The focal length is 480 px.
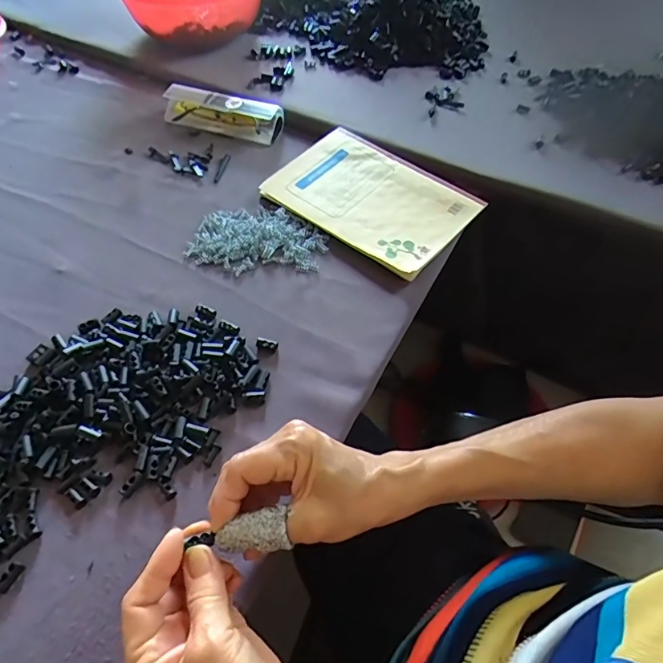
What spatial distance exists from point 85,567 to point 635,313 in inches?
26.28

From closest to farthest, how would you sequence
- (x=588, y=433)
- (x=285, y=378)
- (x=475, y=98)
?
(x=588, y=433) < (x=285, y=378) < (x=475, y=98)

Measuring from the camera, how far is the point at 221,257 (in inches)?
19.04

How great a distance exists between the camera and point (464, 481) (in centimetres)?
31.0

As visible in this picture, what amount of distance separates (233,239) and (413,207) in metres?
0.20

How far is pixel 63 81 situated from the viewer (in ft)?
2.32

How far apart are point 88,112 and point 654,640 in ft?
2.55

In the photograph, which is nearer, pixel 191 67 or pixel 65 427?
pixel 65 427

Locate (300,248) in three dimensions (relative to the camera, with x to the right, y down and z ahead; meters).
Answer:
(-0.032, -0.085, 0.489)

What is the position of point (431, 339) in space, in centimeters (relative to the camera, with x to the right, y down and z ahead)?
(18.0, 1.4, 86.5)

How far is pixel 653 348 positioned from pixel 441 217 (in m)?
0.40

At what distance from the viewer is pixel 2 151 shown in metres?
0.60

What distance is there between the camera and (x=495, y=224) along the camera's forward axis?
57.3cm

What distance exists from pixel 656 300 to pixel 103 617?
2.157 ft

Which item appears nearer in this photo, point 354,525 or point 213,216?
point 354,525

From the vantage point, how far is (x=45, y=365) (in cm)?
40.1

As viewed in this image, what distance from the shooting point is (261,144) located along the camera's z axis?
2.001ft

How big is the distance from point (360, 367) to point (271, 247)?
164mm

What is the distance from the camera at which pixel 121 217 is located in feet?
1.72

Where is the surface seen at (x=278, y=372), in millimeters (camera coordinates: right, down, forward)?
(-44, 35, 404)

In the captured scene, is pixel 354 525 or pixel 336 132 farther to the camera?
pixel 336 132

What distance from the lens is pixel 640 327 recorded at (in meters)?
0.65

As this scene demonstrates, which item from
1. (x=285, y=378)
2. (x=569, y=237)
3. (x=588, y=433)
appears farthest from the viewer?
(x=569, y=237)
